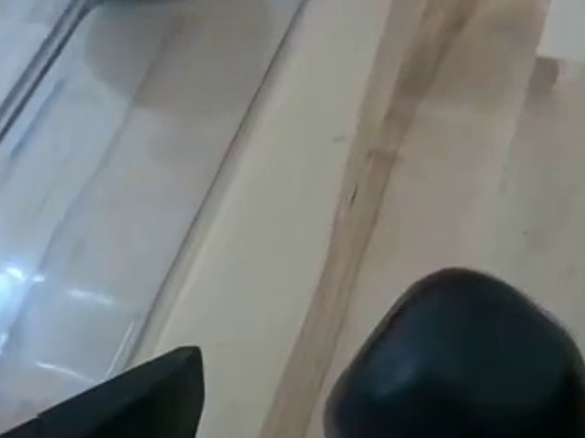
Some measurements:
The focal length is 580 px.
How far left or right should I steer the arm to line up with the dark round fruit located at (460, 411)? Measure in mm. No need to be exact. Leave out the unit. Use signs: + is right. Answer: +8
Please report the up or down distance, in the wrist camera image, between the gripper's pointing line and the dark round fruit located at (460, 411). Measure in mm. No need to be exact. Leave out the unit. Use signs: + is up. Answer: -5
